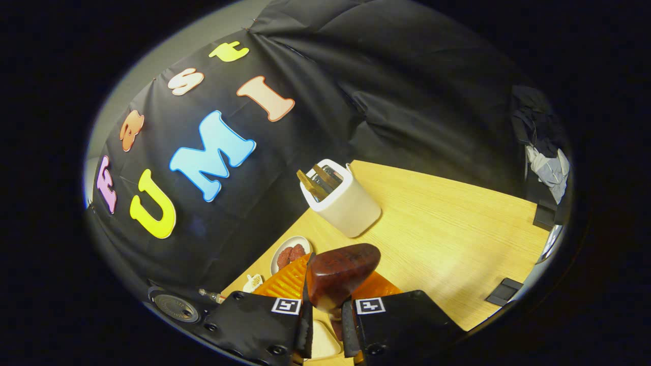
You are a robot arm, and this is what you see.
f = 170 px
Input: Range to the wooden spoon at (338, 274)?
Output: 63 millimetres
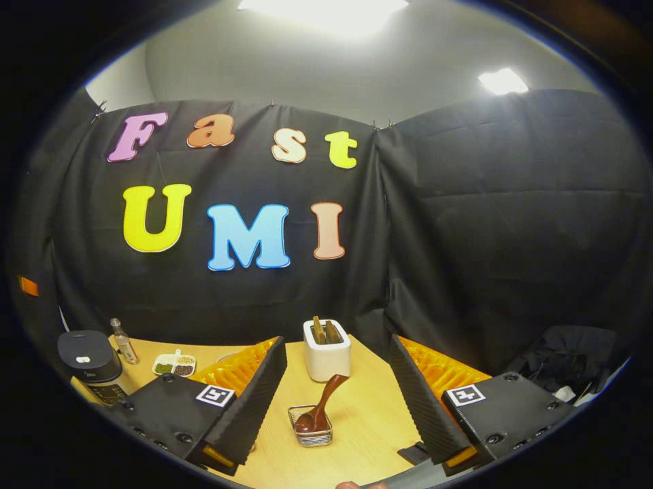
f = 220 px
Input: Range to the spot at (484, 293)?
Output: 703 millimetres
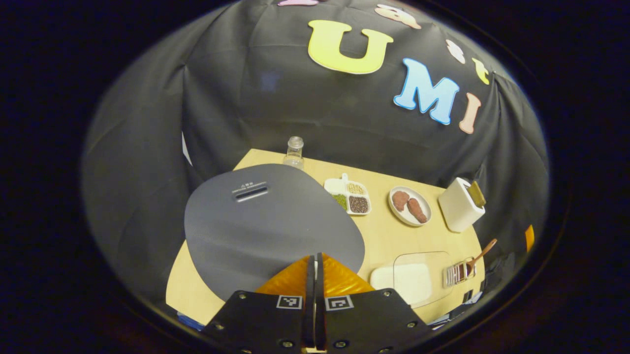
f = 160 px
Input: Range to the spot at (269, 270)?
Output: 139 millimetres
